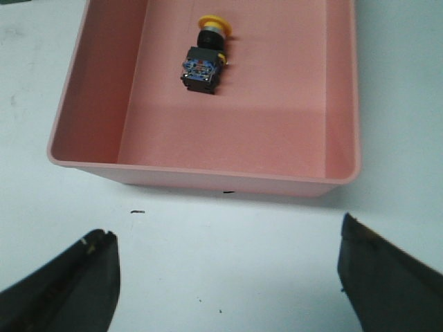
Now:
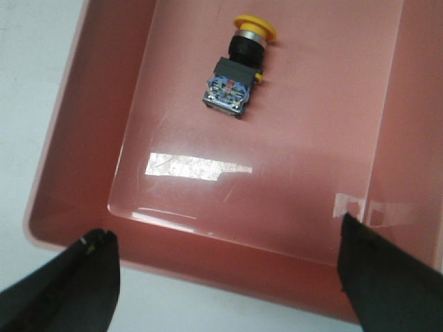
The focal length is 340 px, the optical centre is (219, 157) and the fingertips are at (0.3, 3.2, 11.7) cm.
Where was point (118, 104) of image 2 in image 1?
[118, 92]
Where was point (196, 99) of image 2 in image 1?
[179, 85]
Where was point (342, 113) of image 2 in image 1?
[294, 79]
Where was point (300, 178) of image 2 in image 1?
[269, 130]
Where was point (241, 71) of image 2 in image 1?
[207, 53]
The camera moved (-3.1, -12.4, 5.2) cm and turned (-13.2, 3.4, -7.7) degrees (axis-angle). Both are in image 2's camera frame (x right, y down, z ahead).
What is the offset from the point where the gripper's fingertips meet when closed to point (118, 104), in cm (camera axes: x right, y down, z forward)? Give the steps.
Match in image 1: (118, 92)
Lens distortion: small
Without the rotation = (118, 92) rotated by (13.2, -3.4, 7.7) degrees = (103, -13)
Parallax in y = -13 - 104 = -117 px
Pixels from centre = -13 - 157 = -170 px
Depth = (focal length * move down - pixels from centre * move ahead) / parallax = (340 * (-12.4) - (-170) * 5.2) / (-117) = (-4216 - (-884)) / (-117) = -3332 / (-117) = 28.5 cm
Right of the camera = (x - centre x) * depth / focal length = (118 - 219) * 28.5 / 340 = -8.5 cm
Down from the camera = (y - centre y) * depth / focal length = (104 - 157) * 28.5 / 340 = -4.4 cm
Offset = (right, down, depth) - fingertips = (-8.5, -4.4, 28.5) - (0.3, 3.2, 11.7) = (-8.8, -7.6, 16.8) cm
Between the fingers? no
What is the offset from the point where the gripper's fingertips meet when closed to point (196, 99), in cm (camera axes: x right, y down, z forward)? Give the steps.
Match in image 1: (179, 85)
Lens distortion: small
Without the rotation = (179, 85) rotated by (13.2, -3.4, 7.7) degrees = (171, -10)
Parallax in y = -10 - 99 = -109 px
Pixels from centre = -10 - 157 = -167 px
Depth = (focal length * move down - pixels from centre * move ahead) / parallax = (340 * (-12.4) - (-167) * 5.2) / (-109) = (-4216 - (-868.4)) / (-109) = -3347.6 / (-109) = 30.7 cm
Right of the camera = (x - centre x) * depth / focal length = (196 - 219) * 30.7 / 340 = -2.1 cm
Down from the camera = (y - centre y) * depth / focal length = (99 - 157) * 30.7 / 340 = -5.2 cm
Offset = (right, down, depth) - fingertips = (-2.1, -5.2, 30.7) - (0.3, 3.2, 11.7) = (-2.4, -8.4, 19.0) cm
Between the fingers? no
